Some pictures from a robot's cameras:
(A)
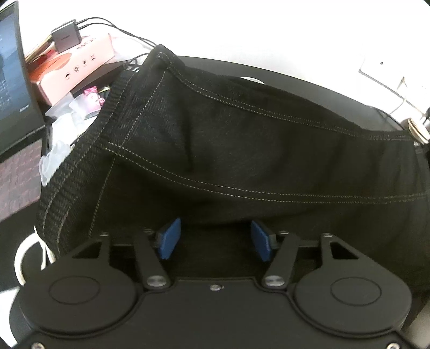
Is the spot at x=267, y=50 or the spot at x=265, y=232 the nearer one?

the spot at x=265, y=232

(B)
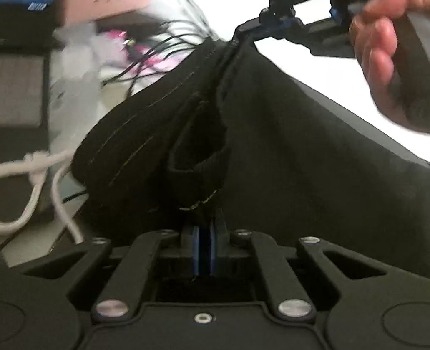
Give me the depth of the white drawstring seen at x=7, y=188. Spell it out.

one hundred ninety-two millimetres

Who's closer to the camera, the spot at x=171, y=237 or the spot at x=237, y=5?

the spot at x=171, y=237

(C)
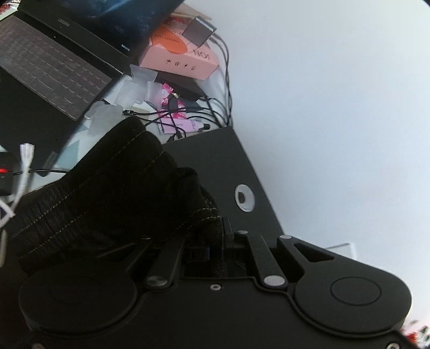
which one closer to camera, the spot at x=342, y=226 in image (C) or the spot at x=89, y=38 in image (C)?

the spot at x=89, y=38 in image (C)

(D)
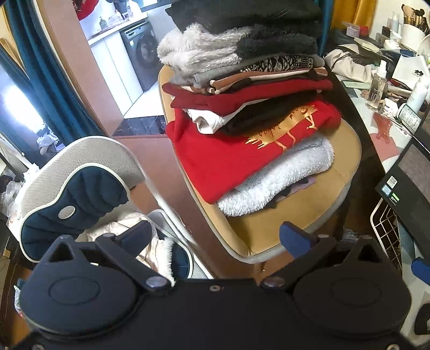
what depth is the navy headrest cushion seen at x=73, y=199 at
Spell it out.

three hundred ninety-four millimetres

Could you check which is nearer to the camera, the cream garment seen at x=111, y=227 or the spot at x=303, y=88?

the spot at x=303, y=88

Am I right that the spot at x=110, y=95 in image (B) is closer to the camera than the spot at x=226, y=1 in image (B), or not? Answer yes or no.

yes

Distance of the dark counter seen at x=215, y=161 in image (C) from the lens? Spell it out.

three hundred ninety-one millimetres

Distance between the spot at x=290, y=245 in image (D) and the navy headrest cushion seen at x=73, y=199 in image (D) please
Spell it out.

four hundred eighty-five millimetres

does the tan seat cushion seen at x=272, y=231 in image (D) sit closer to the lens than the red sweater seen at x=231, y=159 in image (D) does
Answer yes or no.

no

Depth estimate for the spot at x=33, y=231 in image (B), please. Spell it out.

one hundred ninety millimetres

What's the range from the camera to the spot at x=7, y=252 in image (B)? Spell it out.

one hundred sixty-six millimetres

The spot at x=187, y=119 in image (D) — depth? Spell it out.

five hundred sixteen millimetres

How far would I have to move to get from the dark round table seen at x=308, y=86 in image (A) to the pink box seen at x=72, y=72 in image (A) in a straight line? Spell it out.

four hundred forty-five millimetres

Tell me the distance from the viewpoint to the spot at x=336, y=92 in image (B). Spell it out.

five hundred twenty-four millimetres

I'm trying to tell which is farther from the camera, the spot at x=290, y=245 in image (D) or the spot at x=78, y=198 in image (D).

the spot at x=78, y=198 in image (D)

